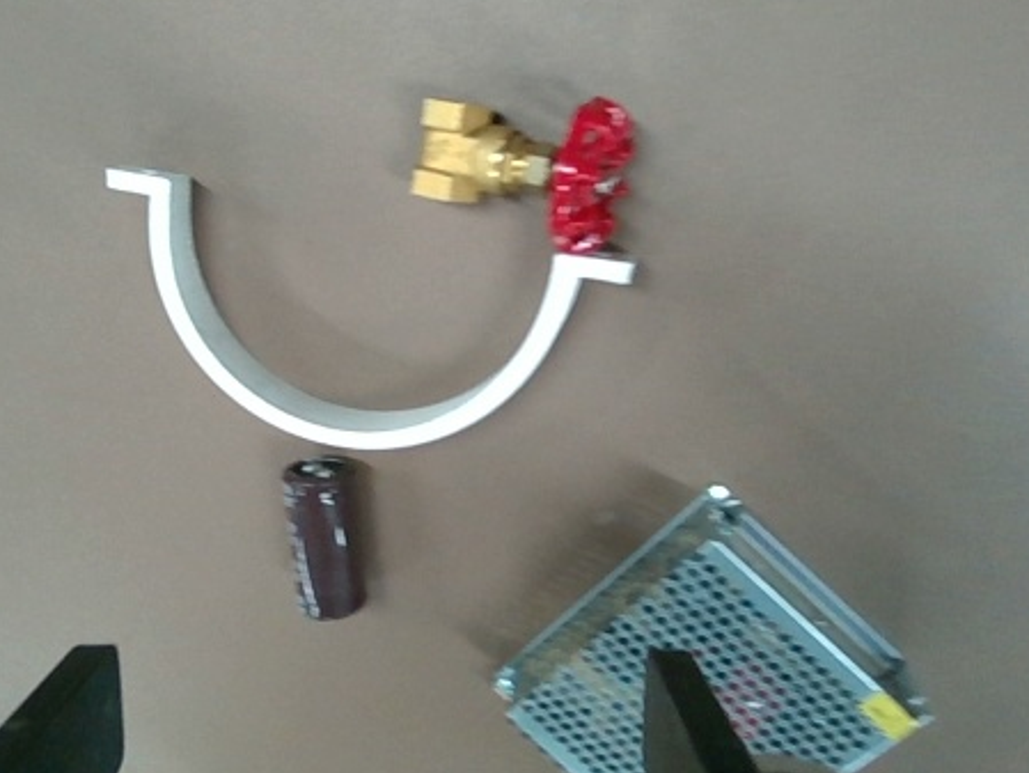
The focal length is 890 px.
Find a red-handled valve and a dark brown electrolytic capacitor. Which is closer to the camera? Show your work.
Red-handled valve: at (597, 150), depth ≈ 28.3 cm
Dark brown electrolytic capacitor: at (321, 487), depth ≈ 35.4 cm
Compare the depths: 28.3 < 35.4
Closer to the camera: red-handled valve
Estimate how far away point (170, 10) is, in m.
0.336
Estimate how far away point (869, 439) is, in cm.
32.4
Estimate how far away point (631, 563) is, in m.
0.353
